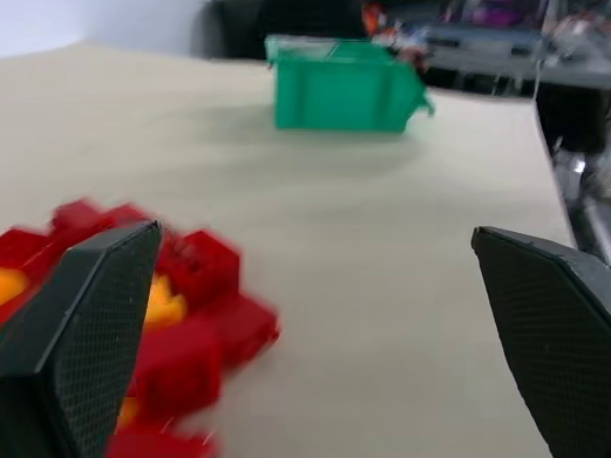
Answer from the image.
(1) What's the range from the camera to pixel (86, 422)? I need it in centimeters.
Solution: About 6.5 centimeters
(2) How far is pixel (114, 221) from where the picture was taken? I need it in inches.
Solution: About 9.3 inches
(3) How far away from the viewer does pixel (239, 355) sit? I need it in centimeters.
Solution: About 18.9 centimeters
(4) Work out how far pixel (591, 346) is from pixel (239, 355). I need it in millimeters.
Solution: About 143 millimeters
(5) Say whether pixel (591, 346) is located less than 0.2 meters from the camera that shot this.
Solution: Yes
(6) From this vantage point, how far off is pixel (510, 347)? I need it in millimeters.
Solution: About 90 millimeters
